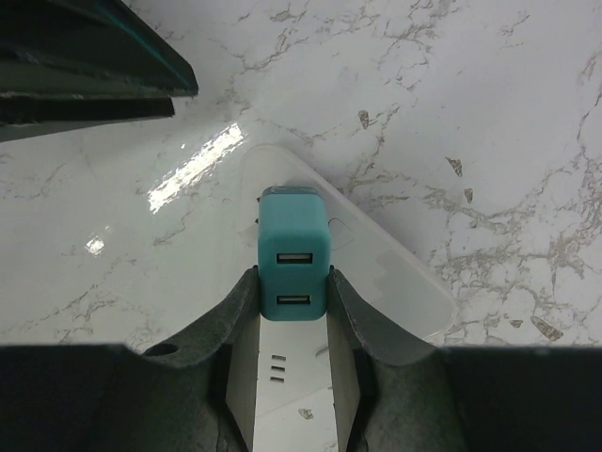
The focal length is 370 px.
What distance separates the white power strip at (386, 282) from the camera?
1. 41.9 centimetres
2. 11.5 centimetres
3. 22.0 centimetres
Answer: 3.
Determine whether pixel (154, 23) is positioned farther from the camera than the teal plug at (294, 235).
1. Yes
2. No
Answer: 1.
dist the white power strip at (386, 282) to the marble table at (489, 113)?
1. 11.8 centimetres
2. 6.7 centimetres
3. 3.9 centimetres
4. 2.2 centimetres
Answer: 1.
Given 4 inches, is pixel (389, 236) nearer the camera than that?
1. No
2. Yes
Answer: 1.
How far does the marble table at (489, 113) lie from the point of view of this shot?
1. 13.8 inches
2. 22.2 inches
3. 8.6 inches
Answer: 3.
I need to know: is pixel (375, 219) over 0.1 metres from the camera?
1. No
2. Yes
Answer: 2.
